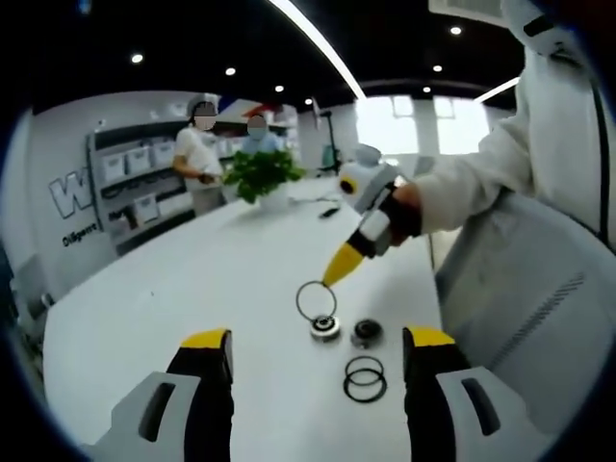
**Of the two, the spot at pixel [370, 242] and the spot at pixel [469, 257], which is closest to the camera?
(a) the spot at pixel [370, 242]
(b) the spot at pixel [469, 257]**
a

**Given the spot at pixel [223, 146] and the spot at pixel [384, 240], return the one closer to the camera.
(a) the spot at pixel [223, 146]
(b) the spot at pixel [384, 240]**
b

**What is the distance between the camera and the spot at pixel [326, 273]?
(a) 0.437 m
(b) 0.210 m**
b

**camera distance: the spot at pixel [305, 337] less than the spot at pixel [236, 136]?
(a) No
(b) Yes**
b

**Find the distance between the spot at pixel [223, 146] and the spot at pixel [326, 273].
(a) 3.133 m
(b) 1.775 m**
a

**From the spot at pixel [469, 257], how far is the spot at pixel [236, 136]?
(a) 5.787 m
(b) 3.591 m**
b

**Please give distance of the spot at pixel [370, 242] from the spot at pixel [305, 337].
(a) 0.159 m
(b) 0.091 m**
a

